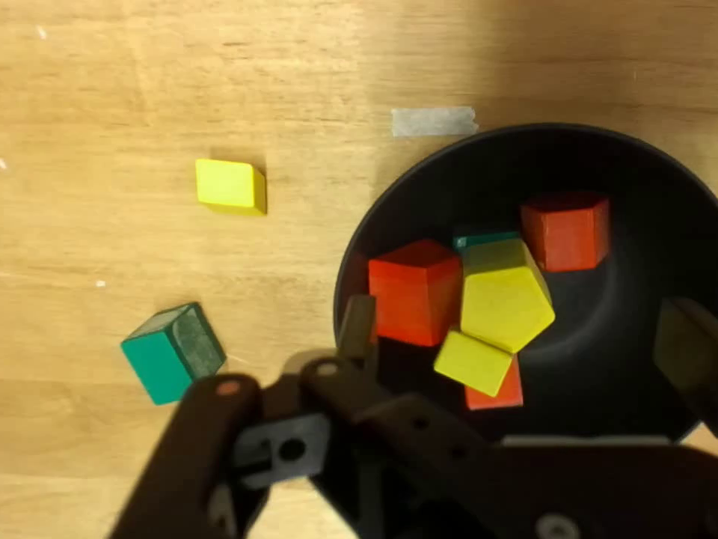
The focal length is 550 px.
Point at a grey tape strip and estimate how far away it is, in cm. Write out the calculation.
Position in the image: (434, 121)
Endpoints: (390, 123), (475, 121)
Apparent size = √((475 − 390)² + (123 − 121)²) = 85 px
Real size ≈ 4.1 cm
Distance = focal length × real size ÷ apparent size = 550 × 4.1 ÷ 85 = 26.5 cm
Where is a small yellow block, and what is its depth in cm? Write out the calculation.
Position in the image: (474, 362)
Endpoints: (440, 349), (505, 376)
Apparent size = √((505 − 440)² + (376 − 349)²) = 70 px
Real size ≈ 2.8 cm
Distance = focal length × real size ÷ apparent size = 550 × 2.8 ÷ 70 = 22.0 cm
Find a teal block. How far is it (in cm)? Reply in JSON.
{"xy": [487, 238], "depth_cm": 25.0}
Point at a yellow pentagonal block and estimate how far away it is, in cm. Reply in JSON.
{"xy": [505, 308], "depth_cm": 22.0}
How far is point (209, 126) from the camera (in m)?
0.271
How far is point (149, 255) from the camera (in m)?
0.299
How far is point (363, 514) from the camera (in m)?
0.100
